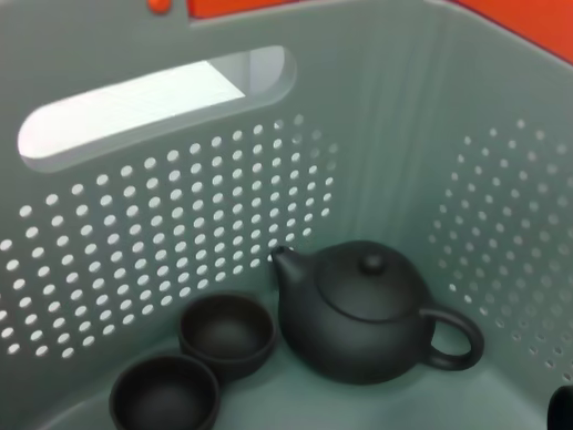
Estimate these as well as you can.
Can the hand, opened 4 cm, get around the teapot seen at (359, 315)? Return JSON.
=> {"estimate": false}
